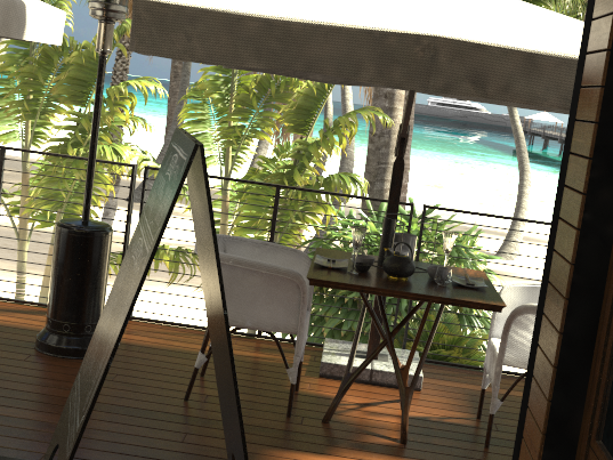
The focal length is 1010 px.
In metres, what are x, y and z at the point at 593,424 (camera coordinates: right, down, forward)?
(0.93, 0.63, 3.31)

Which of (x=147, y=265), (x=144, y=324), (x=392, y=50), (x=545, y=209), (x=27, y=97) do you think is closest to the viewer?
(x=147, y=265)

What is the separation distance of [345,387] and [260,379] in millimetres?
681

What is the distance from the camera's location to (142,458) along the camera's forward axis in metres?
4.25

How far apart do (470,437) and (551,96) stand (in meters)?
1.97

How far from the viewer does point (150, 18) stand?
392 cm

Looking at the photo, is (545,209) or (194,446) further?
(545,209)

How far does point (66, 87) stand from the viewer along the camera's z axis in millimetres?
10686

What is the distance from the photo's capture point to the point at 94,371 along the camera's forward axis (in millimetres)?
3575

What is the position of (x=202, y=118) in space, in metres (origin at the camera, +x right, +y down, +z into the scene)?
(-1.32, -1.42, 12.85)

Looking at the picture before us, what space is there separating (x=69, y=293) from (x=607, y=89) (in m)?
3.26

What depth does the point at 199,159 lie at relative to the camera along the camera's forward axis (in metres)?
3.35

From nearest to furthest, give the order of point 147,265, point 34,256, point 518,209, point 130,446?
1. point 147,265
2. point 130,446
3. point 34,256
4. point 518,209

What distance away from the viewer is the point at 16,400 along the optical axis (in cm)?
474

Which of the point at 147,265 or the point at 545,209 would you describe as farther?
the point at 545,209

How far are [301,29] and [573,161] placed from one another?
1.15 m

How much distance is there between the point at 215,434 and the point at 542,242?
27089 mm

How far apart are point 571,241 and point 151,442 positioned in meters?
2.09

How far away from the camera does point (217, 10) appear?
3906 mm

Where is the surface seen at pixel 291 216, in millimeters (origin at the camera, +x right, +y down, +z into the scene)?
(-159, -148, 10834)

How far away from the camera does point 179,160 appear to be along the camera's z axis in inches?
137

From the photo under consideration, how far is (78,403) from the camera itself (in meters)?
3.68
